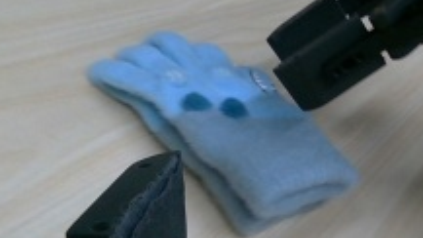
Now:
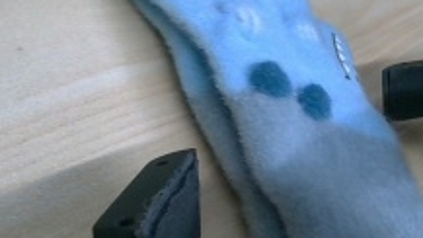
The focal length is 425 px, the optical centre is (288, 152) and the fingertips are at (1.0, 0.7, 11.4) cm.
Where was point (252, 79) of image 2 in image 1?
[183, 105]
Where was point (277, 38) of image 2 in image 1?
[200, 81]
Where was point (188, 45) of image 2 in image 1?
[143, 103]
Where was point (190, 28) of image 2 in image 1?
[140, 93]
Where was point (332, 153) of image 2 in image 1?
[251, 131]
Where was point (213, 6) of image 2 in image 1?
[153, 77]
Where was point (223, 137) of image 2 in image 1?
[179, 145]
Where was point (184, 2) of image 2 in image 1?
[135, 81]
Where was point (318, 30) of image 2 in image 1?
[235, 71]
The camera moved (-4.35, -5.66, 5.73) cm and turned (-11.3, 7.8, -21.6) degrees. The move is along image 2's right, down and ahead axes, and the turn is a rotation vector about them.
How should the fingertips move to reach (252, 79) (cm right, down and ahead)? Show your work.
In image 1: (183, 105)
Lens distortion: small
With the camera's turn undone = (183, 105) rotated by (11.3, -7.8, 21.6) degrees = (157, -36)
Shift in y = -36 − 79 = -115 px
Pixels from centre = -36 − 152 = -188 px
Depth = (focal length × move down − pixels from centre × move ahead) / shift = (425 × (-5.66) − (-188) × 5.73) / (-115) = (-2405.5 − (-1077.24)) / (-115) = -1328.26 / (-115) = 11.6 cm
Right of the camera = (x − centre x) × depth / focal length = (252 − 288) × 11.6 / 425 = -1.0 cm
Down from the camera = (y − centre y) × depth / focal length = (79 − 152) × 11.6 / 425 = -2.0 cm
From the fingertips = (right, down, depth) − fingertips = (-1.0, -2.0, 11.6) − (1.0, 0.7, 11.4) = (-2.0, -2.7, 0.2) cm
Between the fingers? no
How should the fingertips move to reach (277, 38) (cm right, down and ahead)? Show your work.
In image 1: (200, 81)
Lens distortion: small
With the camera's turn undone = (200, 81) rotated by (11.3, -7.8, 21.6) degrees = (184, -54)
Shift in x = 184 − 277 = -93 px
Pixels from centre = 184 − 288 = -104 px
Depth = (focal length × move right − pixels from centre × move ahead) / shift = (425 × (-4.35) − (-104) × 5.73) / (-93) = (-1848.75 − (-595.92)) / (-93) = -1252.83 / (-93) = 13.5 cm
Right of the camera = (x − centre x) × depth / focal length = (277 − 288) × 13.5 / 425 = -0.3 cm
Down from the camera = (y − centre y) × depth / focal length = (38 − 152) × 13.5 / 425 = -3.6 cm
From the fingertips = (right, down, depth) − fingertips = (-0.3, -3.6, 13.5) − (1.0, 0.7, 11.4) = (-1.3, -4.3, 2.1) cm
Between the fingers? no
